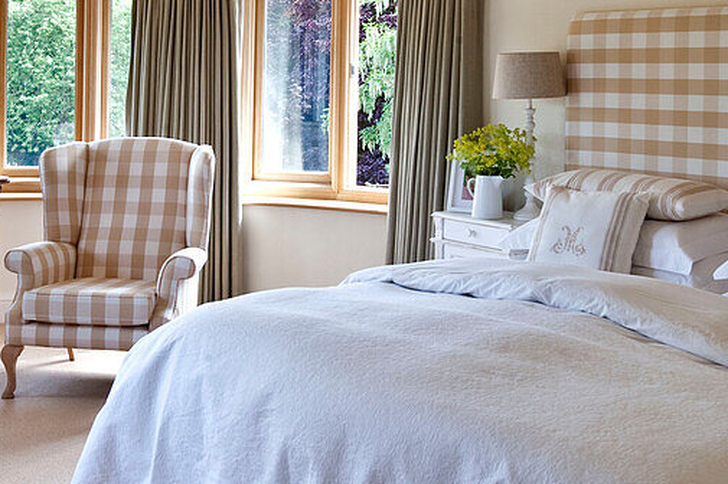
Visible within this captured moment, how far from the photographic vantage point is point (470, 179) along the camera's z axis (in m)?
5.09

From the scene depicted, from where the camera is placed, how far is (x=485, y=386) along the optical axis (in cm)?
255

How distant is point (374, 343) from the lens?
285 centimetres

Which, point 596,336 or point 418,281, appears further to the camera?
point 418,281

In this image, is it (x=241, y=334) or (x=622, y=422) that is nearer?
(x=622, y=422)

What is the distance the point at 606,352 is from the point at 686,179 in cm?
178

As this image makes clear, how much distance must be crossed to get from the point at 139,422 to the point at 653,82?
2.54 metres

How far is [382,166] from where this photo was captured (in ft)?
19.5

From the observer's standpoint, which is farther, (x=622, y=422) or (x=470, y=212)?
(x=470, y=212)

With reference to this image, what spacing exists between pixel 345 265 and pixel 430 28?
4.56 feet

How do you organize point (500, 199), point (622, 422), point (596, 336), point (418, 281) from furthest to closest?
point (500, 199), point (418, 281), point (596, 336), point (622, 422)

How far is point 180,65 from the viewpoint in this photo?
5.90 m

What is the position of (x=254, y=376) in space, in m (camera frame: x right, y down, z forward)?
(-0.29, 0.35, 2.87)

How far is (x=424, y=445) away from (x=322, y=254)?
3.63 metres

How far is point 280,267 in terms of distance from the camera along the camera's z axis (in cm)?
611

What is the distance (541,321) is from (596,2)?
2.18m

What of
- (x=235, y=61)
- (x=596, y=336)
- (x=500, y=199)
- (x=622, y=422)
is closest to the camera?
(x=622, y=422)

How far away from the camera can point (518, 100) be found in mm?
5021

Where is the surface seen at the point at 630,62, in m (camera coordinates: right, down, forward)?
(1.08, -0.74, 4.61)

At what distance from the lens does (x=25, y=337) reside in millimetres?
4494

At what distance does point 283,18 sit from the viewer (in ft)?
20.1

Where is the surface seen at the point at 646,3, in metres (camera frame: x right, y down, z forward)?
(1.15, -0.99, 4.64)

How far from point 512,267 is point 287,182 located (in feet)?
9.09
